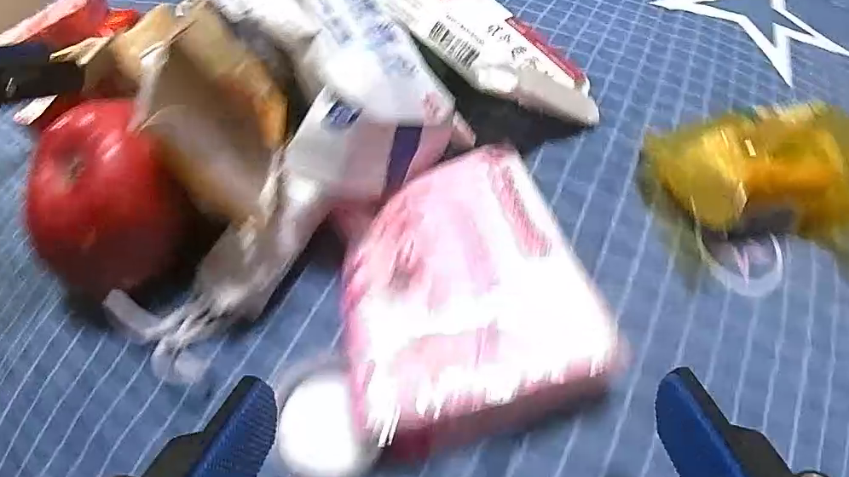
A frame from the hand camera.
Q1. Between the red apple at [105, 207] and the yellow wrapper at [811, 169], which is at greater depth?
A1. The yellow wrapper.

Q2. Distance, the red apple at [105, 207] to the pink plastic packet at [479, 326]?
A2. 12.0 centimeters.

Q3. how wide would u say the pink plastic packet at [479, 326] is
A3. 6.9 centimeters.

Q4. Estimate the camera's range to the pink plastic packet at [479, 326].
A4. 13.6 centimeters.

